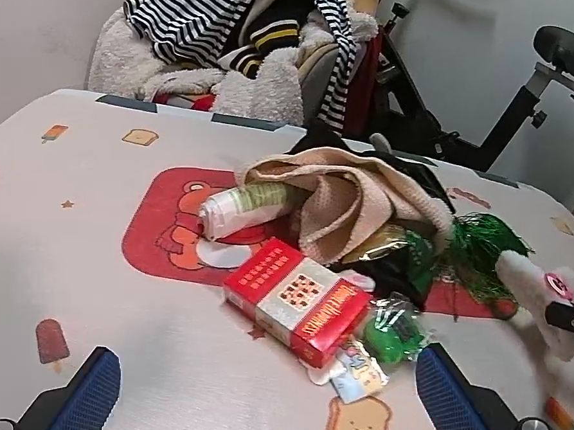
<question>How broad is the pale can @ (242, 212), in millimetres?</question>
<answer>37 mm</answer>
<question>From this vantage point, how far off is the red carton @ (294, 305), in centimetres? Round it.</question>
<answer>25 cm</answer>
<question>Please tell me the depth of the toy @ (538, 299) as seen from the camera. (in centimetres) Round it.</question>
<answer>26 cm</answer>
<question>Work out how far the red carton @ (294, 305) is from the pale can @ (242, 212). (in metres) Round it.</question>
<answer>0.10 m</answer>
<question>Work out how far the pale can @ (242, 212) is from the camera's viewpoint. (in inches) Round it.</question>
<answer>13 in</answer>
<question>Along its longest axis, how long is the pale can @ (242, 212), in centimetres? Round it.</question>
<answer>9 cm</answer>
